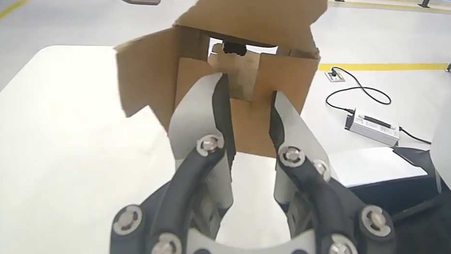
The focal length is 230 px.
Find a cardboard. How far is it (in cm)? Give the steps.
Location: (160, 66)
Endpoints: (149, 34), (310, 82)
Apparent span = sqrt((310 - 149)**2 + (82 - 34)**2) = 168 px
Physical span ~ 8.8 cm
Depth = focal length * physical span / apparent span = 230 * 8.8 / 168 = 12.0 cm
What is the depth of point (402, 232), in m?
0.590
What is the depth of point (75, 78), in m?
0.475
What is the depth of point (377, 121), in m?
1.284
